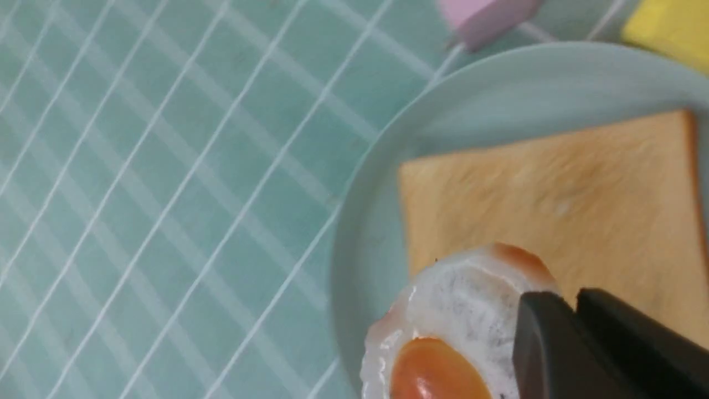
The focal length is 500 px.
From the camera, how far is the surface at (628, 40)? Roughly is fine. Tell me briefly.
Roughly 195 millimetres.

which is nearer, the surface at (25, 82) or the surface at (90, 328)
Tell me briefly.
Closer: the surface at (90, 328)

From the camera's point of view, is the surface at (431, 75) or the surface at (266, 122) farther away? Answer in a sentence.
I'd go with the surface at (266, 122).

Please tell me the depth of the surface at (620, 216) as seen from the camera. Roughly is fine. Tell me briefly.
About 193 millimetres from the camera.

